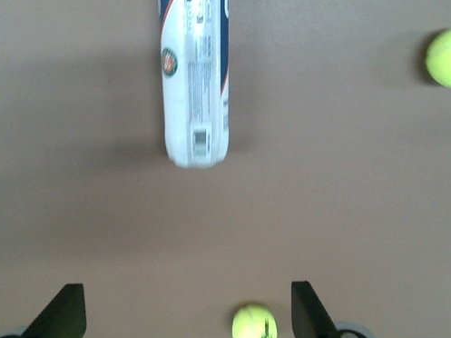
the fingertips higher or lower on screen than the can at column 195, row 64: Lower.
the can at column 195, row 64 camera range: 14.0in.
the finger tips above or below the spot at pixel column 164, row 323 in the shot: Above.
